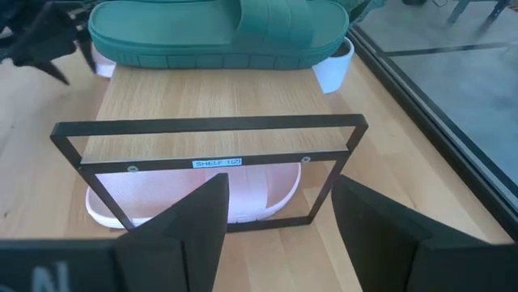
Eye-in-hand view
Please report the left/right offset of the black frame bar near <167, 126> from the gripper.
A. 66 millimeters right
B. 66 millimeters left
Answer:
B
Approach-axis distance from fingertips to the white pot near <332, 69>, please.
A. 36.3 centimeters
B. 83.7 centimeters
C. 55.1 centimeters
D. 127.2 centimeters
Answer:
A
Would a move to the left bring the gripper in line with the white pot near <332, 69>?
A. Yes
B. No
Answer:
B
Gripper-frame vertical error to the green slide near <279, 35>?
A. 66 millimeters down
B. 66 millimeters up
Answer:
B
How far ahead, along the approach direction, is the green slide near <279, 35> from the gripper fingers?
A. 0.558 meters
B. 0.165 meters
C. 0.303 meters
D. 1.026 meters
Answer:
B
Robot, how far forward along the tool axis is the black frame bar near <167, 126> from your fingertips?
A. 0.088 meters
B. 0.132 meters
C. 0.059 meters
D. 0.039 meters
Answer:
C
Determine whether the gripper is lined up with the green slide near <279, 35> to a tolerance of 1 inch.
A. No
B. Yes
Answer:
A
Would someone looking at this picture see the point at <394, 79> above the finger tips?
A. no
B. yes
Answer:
B
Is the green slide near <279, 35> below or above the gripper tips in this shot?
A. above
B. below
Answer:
A
